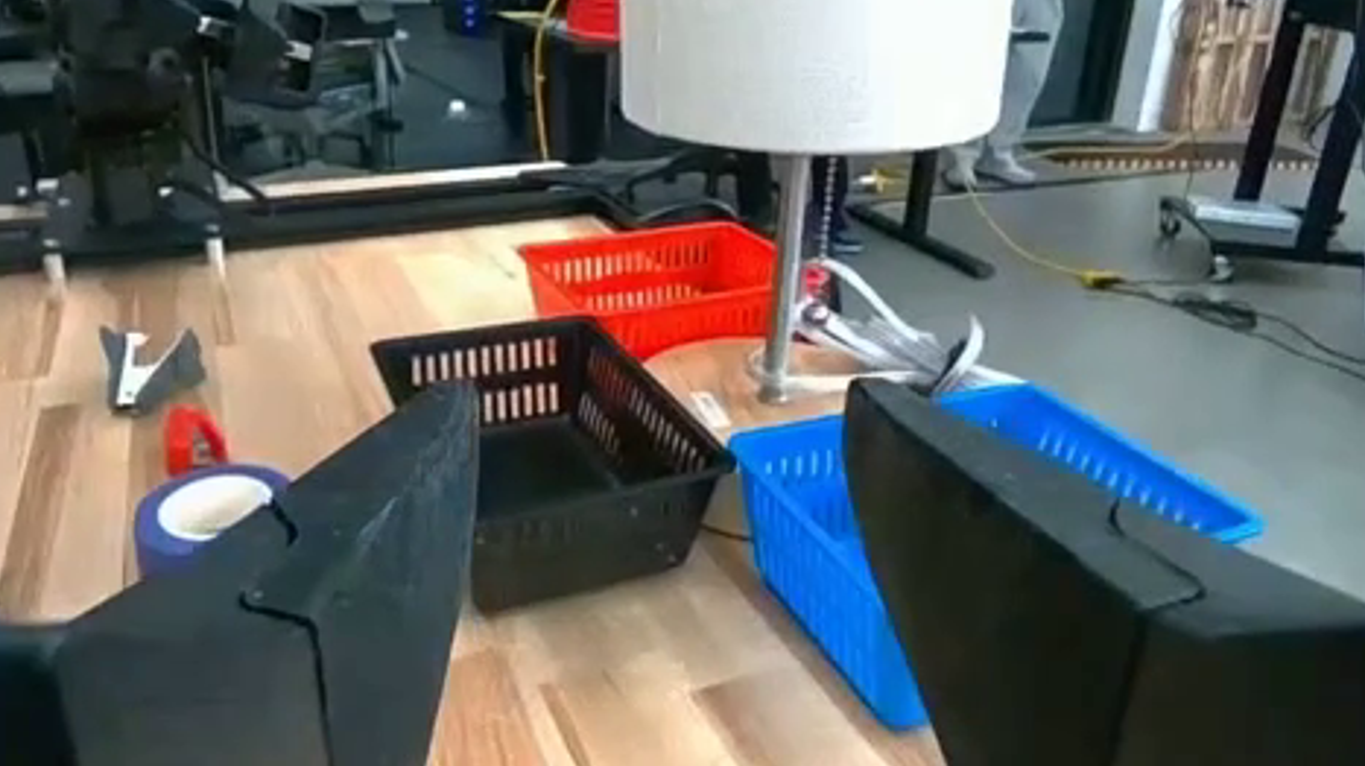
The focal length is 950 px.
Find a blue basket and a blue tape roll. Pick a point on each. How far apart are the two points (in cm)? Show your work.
Blue basket: pixel (811, 556), depth ≈ 31.2 cm
Blue tape roll: pixel (206, 498), depth ≈ 38.1 cm
Difference across the image ≈ 22.8 cm
Depth difference = 38.1 − 31.2 = 6.9 cm
Distance = √(difference across the image² + depth difference²) = √(22.8² + 6.9²) = 23.8 cm
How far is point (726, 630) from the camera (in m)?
0.346
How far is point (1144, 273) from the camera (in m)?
2.849
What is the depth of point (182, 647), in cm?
4.3
